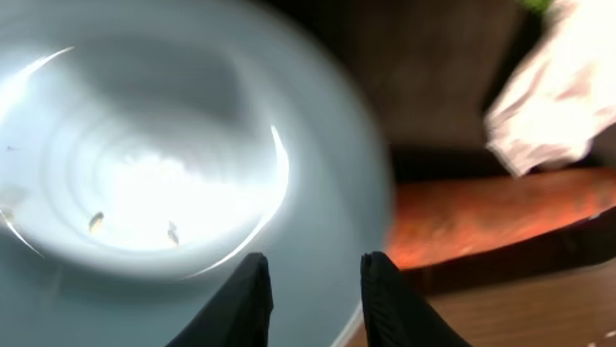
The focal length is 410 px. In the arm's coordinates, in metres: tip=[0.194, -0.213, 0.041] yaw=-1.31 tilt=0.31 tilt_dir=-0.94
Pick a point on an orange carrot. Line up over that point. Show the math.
Orange carrot: pixel (460, 217)
Spot straight below the gripper: (280, 198)
Gap right in the image ≈ 0.058 m
Gap up in the image ≈ -0.008 m
Image right, in the arm's axes = (cos(yaw), sin(yaw)) = (cos(-1.31), sin(-1.31)) = (0.258, -0.966)
Image up, in the arm's axes = (-sin(yaw), cos(yaw)) = (0.966, 0.258)
Move = gap right × image right + gap up × image up = 0.058 × (0.258, -0.966) + (-0.008) × (0.966, 0.258) = (0.007, -0.058) m
Target = tip + move = (0.194, -0.213) + (0.007, -0.058) = (0.201, -0.271) m
Distance to move = √(0.007² + (-0.058)²) = 0.058 m
Already lined up (within 0.02 m)? 0.058 ≥ 0.02, so no
